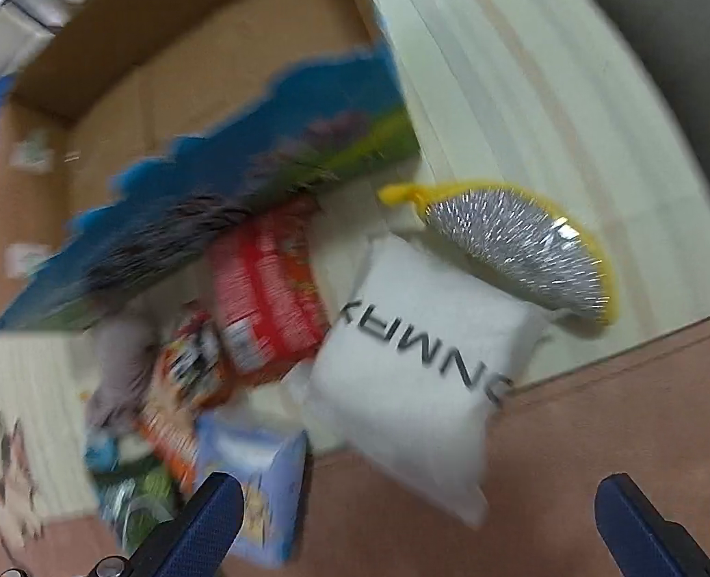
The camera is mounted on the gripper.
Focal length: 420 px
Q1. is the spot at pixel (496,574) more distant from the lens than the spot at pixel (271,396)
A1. no

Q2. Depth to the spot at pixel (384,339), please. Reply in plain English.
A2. I'd estimate 0.214 meters.

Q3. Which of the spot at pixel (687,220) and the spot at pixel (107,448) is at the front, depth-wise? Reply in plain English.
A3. Looks like the spot at pixel (687,220).

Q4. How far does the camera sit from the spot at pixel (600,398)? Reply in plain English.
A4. Roughly 0.222 meters from the viewpoint.

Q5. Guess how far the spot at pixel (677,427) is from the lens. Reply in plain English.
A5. It's 0.198 meters away.

